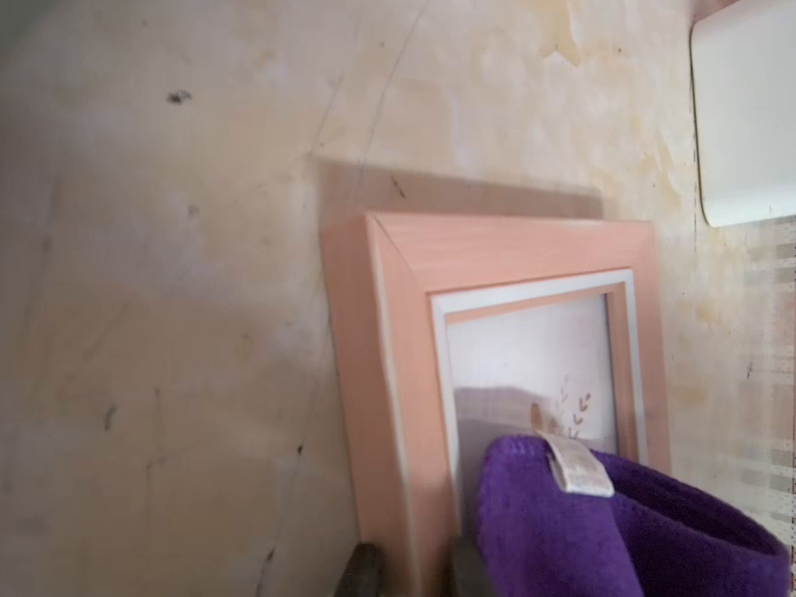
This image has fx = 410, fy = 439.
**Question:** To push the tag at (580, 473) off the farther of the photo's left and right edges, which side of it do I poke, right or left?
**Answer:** right

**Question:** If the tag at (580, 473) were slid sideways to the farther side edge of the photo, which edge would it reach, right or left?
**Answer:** left

